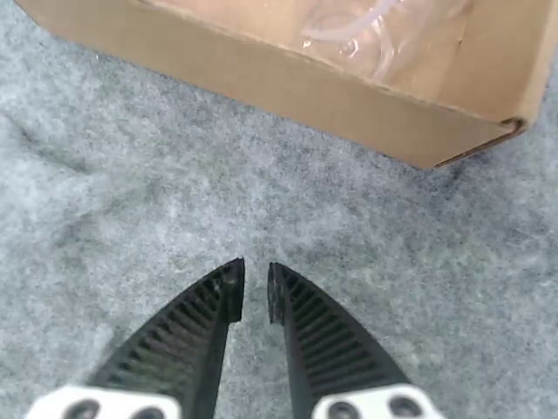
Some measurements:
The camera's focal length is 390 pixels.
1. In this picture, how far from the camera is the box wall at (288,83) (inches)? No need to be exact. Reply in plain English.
The depth at the box wall at (288,83) is 4in.
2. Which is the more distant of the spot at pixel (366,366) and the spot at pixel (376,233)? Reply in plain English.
When the spot at pixel (366,366) and the spot at pixel (376,233) are compared by camera distance, the farther is the spot at pixel (376,233).
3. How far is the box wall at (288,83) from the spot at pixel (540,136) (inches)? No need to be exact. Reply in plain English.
The box wall at (288,83) and the spot at pixel (540,136) are 4in apart.
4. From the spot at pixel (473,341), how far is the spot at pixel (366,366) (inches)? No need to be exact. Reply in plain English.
The 3D distance between the spot at pixel (473,341) and the spot at pixel (366,366) comes to 3in.
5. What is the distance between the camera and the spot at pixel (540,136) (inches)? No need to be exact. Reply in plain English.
Relative to the camera, the spot at pixel (540,136) sits at a depth of 6in.
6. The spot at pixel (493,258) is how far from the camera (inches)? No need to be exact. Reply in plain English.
From the viewpoint of this photo, the spot at pixel (493,258) is 6in away.
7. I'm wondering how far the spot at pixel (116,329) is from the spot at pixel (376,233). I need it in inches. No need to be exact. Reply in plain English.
The spot at pixel (116,329) lies at a distance from the spot at pixel (376,233) of about 4in.
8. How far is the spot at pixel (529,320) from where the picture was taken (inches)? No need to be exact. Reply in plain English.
From where the picture was taken, the spot at pixel (529,320) is about 6in away.
